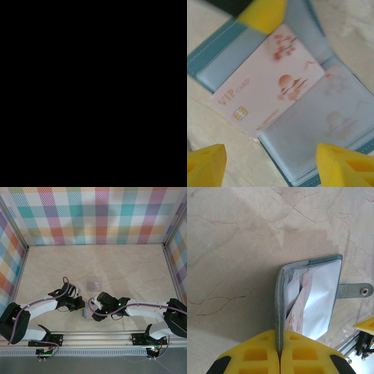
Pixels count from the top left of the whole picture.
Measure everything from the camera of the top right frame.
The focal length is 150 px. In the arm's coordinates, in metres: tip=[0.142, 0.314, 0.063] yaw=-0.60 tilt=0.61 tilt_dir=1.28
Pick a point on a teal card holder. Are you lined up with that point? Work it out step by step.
Teal card holder: at (348, 128)
Going straight down, the gripper lands at: (280, 140)
Gap right in the picture ≈ 0.055 m
Gap up in the picture ≈ 0.010 m
Picture right, in the arm's axes = (cos(yaw), sin(yaw)) = (cos(-0.60), sin(-0.60)) = (0.825, -0.565)
Picture up, in the arm's axes = (-sin(yaw), cos(yaw)) = (0.565, 0.825)
Move = gap right · picture right + gap up · picture up = 0.055 · (0.825, -0.565) + 0.010 · (0.565, 0.825) = (0.051, -0.023) m
Target = tip + move = (0.142, 0.314) + (0.051, -0.023) = (0.193, 0.291) m
Length of the move = √(0.051² + (-0.023)²) = 0.056 m
Lined up (within 0.02 m)? 0.056 ≥ 0.02, so no
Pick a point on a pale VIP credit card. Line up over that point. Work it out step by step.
Pale VIP credit card: at (262, 91)
Going straight down, the gripper lands at: (280, 140)
Gap right in the picture ≈ -0.011 m
Gap up in the picture ≈ 0.041 m
Picture right, in the arm's axes = (cos(yaw), sin(yaw)) = (cos(-0.60), sin(-0.60)) = (0.825, -0.565)
Picture up, in the arm's axes = (-sin(yaw), cos(yaw)) = (0.565, 0.825)
Move = gap right · picture right + gap up · picture up = -0.011 · (0.825, -0.565) + 0.041 · (0.565, 0.825) = (0.014, 0.040) m
Target = tip + move = (0.142, 0.314) + (0.014, 0.040) = (0.156, 0.354) m
Length of the move = √(0.014² + 0.040²) = 0.042 m
Lined up before the move (within 0.02 m)? 0.042 ≥ 0.02, so no
